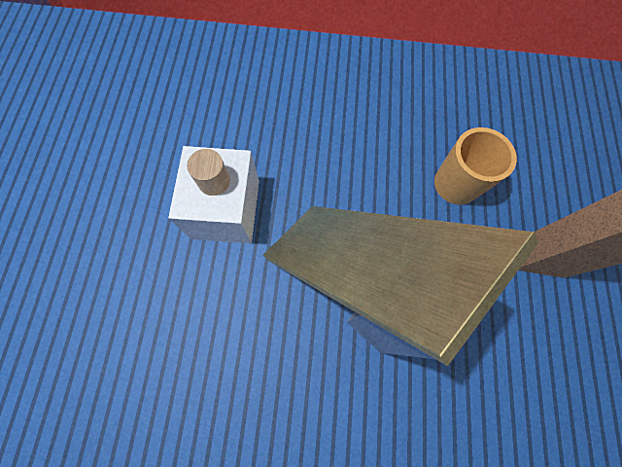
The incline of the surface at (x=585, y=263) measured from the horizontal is 90°.
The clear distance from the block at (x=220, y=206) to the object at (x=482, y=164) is 20 cm.
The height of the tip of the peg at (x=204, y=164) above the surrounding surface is 3 cm.
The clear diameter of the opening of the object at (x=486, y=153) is 5 cm.
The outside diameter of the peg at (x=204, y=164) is 3 cm.
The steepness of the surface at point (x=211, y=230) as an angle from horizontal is 90°.
